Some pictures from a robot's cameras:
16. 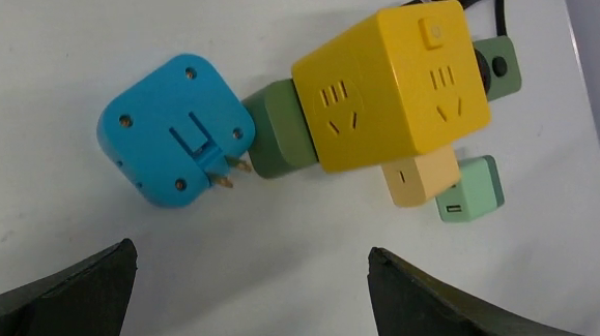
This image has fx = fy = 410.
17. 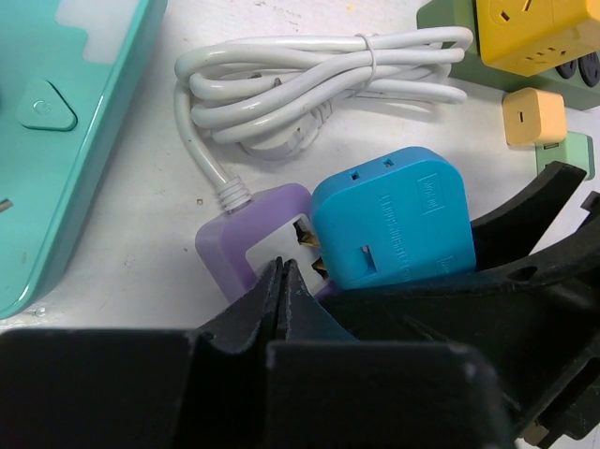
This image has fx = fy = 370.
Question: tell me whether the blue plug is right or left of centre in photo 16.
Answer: left

